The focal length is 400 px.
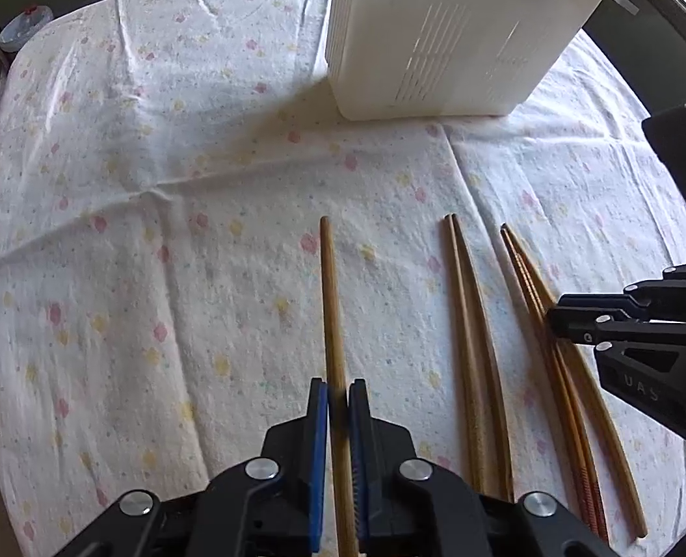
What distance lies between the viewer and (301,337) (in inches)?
7.43

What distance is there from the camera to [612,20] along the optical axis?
465 millimetres

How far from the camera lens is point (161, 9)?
256 mm

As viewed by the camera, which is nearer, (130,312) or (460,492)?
(460,492)

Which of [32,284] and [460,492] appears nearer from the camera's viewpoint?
[460,492]

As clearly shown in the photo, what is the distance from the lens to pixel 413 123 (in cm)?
23.9

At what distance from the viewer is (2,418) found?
0.148 metres

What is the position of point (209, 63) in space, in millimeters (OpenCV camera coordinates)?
(-91, -150, 238)

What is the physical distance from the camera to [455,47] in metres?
0.182

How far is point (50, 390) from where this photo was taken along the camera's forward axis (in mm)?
160

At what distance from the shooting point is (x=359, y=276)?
20.3 cm

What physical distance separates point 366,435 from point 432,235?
147 millimetres

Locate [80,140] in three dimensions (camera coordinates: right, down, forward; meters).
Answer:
(-0.168, -0.091, 0.207)

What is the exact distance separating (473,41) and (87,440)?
28.4cm

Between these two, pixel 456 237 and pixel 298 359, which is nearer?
pixel 298 359

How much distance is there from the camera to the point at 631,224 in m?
0.249

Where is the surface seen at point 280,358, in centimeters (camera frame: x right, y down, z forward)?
(-2.9, 3.7, 18.4)

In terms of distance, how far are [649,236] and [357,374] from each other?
258mm

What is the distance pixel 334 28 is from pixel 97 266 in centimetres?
18.3

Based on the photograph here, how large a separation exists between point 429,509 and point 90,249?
0.203 meters

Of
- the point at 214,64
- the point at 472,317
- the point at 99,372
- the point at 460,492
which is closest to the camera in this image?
the point at 460,492

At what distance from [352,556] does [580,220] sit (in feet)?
0.808

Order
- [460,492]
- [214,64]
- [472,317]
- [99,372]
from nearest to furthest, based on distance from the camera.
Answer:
[460,492] < [99,372] < [472,317] < [214,64]
